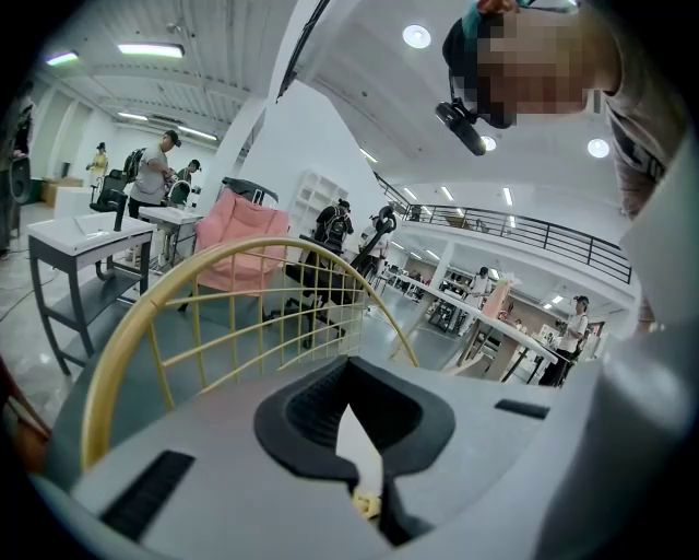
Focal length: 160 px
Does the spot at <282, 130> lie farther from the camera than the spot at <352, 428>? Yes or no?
yes
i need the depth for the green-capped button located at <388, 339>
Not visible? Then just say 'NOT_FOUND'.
NOT_FOUND
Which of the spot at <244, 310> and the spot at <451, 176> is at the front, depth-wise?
the spot at <244, 310>
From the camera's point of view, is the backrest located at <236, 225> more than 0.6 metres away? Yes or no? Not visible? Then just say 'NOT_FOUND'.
yes
